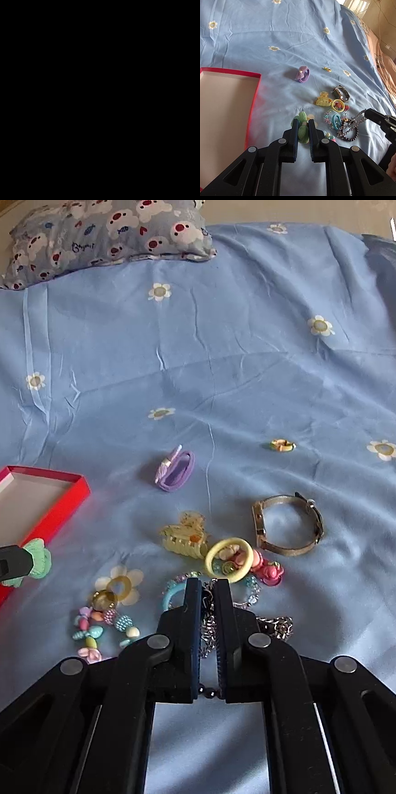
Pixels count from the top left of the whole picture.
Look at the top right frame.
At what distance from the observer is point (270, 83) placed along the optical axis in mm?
247

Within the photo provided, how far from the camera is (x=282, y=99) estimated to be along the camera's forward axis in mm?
227

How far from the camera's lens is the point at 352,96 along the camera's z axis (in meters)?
0.302

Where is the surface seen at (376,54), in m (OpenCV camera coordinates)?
(0.851, -0.481, 0.748)

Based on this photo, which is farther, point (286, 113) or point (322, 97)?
point (322, 97)

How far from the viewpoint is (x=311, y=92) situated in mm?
264

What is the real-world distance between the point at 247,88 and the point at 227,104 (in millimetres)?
62

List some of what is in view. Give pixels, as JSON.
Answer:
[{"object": "red box", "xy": [254, 94]}, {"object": "green bow hair tie", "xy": [302, 131]}, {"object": "chain", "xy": [354, 122]}]

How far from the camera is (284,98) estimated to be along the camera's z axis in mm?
230

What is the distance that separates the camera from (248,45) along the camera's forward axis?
31.6 centimetres

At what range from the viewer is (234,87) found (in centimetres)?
20.9

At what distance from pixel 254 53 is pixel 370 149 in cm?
46.2

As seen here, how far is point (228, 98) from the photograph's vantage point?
18.7cm

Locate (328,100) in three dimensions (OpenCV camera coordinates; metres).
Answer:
(0.075, 0.007, 0.235)

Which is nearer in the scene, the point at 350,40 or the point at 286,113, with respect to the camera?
the point at 286,113

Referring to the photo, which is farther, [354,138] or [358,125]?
[358,125]

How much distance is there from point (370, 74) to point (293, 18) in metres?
0.565

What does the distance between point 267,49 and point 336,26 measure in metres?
0.480
